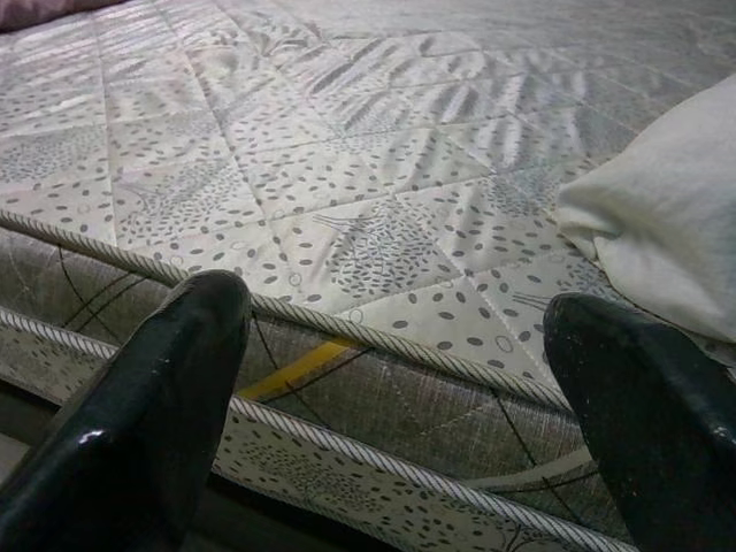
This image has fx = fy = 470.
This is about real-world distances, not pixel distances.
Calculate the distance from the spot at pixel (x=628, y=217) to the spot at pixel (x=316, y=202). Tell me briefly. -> Looks like 21 cm.
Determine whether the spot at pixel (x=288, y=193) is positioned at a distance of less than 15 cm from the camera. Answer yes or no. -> no
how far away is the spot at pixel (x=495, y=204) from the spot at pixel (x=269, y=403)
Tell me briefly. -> Close to 22 cm.
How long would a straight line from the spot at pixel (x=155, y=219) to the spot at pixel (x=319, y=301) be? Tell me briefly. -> About 14 cm, straight-line.
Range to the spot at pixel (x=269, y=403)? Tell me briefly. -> Maybe 28 cm.
